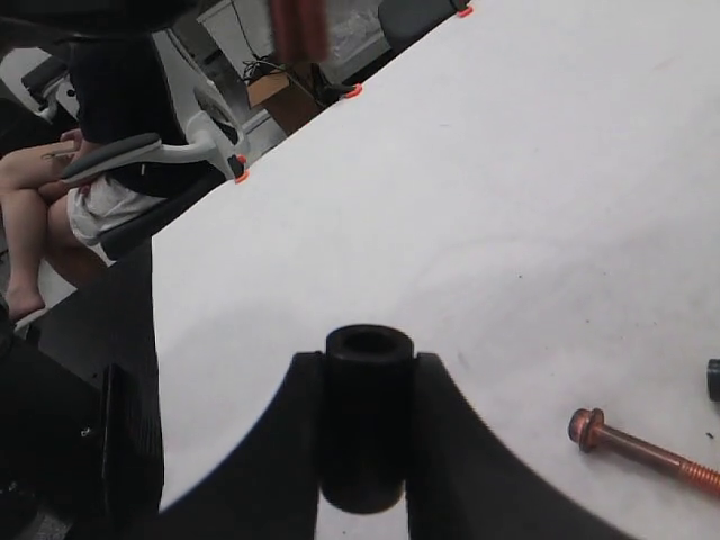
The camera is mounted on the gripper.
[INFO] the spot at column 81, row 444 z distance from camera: 42.4 cm
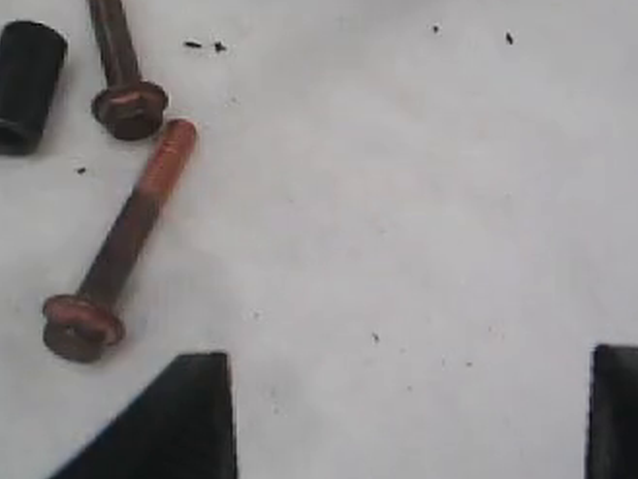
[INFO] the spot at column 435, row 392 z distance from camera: 26.9 cm
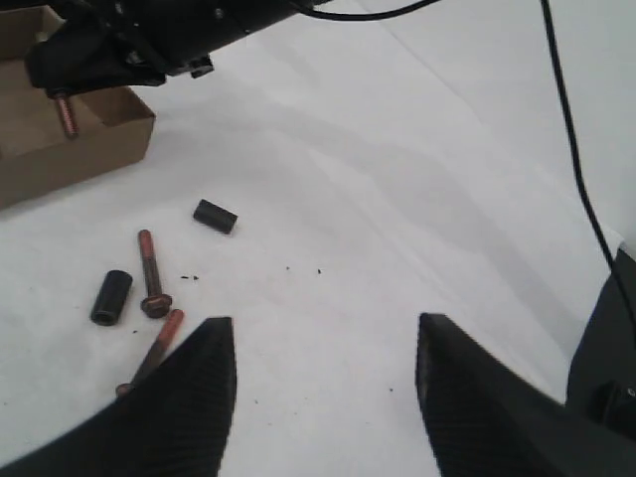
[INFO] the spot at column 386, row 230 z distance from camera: 49.8 cm
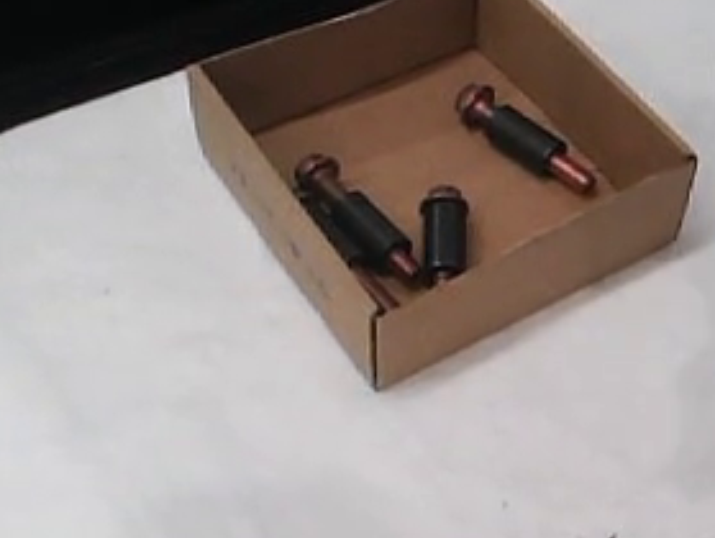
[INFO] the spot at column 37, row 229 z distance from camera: 53.4 cm
